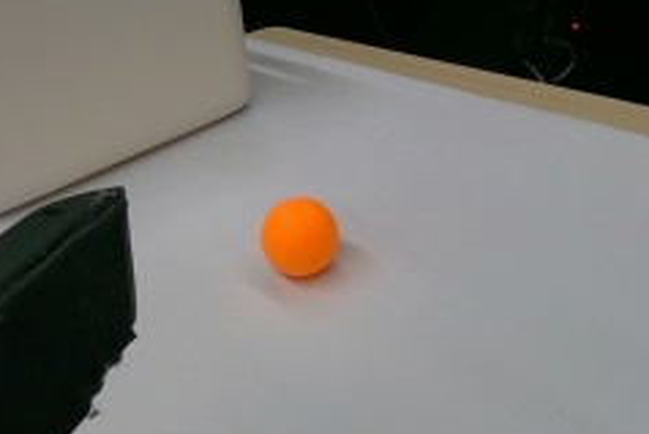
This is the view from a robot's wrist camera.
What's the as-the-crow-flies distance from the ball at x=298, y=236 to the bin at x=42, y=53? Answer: Close to 210 mm.
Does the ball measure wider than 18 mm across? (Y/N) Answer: Y.
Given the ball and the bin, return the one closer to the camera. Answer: That's the ball.
